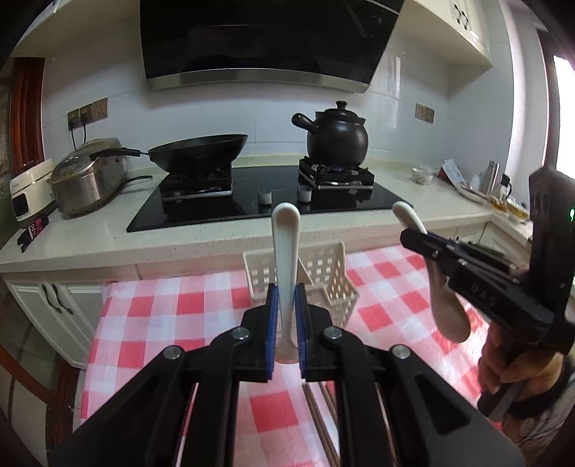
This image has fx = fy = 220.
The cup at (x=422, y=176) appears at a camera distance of 33.5 in.
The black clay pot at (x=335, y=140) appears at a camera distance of 24.4 in.
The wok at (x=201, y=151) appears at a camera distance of 19.5 in.
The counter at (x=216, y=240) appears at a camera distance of 16.3 in.
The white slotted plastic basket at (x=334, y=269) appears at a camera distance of 13.1 in.
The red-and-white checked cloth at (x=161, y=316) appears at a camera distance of 14.0 in.
